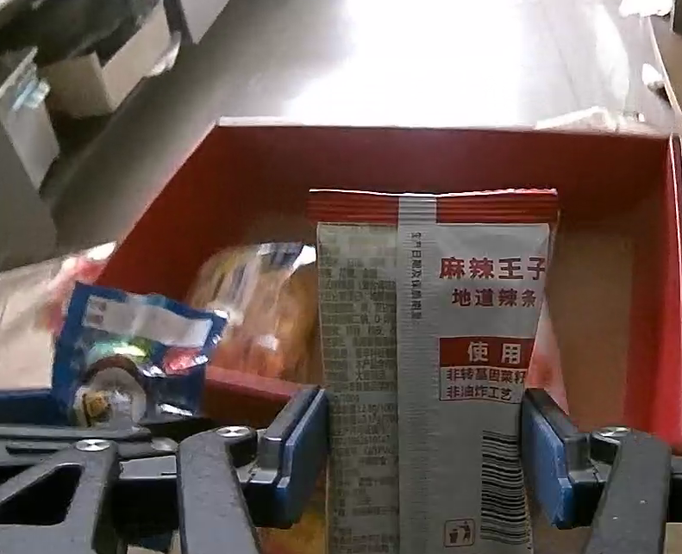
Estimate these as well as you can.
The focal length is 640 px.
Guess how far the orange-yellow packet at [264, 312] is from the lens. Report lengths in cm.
30.6

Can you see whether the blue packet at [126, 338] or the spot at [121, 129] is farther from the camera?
spot at [121, 129]

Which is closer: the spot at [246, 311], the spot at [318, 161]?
spot at [246, 311]

